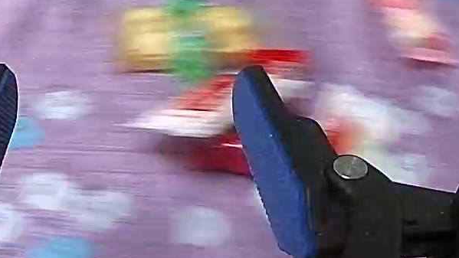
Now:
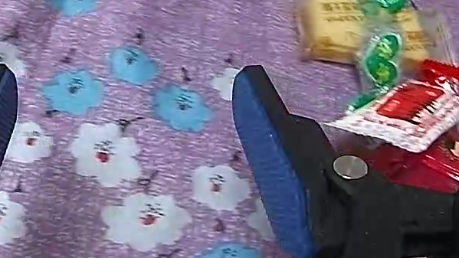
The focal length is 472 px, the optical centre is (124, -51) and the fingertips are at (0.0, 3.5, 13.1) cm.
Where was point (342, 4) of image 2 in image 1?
[152, 18]
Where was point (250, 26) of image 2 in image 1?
[73, 53]
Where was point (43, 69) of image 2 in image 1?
out of view
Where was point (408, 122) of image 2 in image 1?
[204, 112]
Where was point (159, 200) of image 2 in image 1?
[0, 207]
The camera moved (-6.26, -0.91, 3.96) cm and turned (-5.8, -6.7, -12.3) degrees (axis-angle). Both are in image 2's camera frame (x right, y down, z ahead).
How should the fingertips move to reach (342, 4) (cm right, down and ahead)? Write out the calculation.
Match in image 1: (152, 18)
Lens distortion: too large to triangulate
Depth by eye ≈ 20.6 cm
Right of the camera ≈ 10.4 cm
Down from the camera ≈ 2.6 cm
From the fingertips = (right, down, depth) − fingertips = (10.4, 2.6, 20.6) − (0.0, 3.5, 13.1) = (10.4, -0.9, 7.5) cm
Would closing now pinch that exact spot? no
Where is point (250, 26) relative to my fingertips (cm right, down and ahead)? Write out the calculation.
Match in image 1: (73, 53)
Lens distortion: small
With the camera's turn undone = (73, 53) rotated by (5.8, 6.7, 12.3) degrees = (113, -4)
Disparity in x = 113 − 250 = -137 px
Pixels from centre = 113 − 124 = -11 px
Depth = (focal length × move right − pixels from centre × move ahead) ÷ disparity = (472 × (-6.26) − (-11) × 3.96) ÷ (-137) = (-2954.72 − (-43.56)) ÷ (-137) = -2911.16 ÷ (-137) = 21.2 cm
Right of the camera ≈ 5.9 cm
Down from the camera ≈ 3.6 cm
From the fingertips = (right, down, depth) − fingertips = (5.9, 3.6, 21.2) − (0.0, 3.5, 13.1) = (5.9, 0.1, 8.1) cm
Would closing now pinch that exact spot? no
